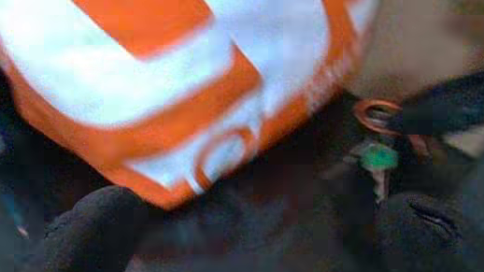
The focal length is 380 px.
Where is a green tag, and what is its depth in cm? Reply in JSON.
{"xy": [377, 156], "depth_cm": 32.3}
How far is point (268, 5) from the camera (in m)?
0.23
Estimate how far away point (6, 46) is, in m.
0.21
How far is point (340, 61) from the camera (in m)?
0.33
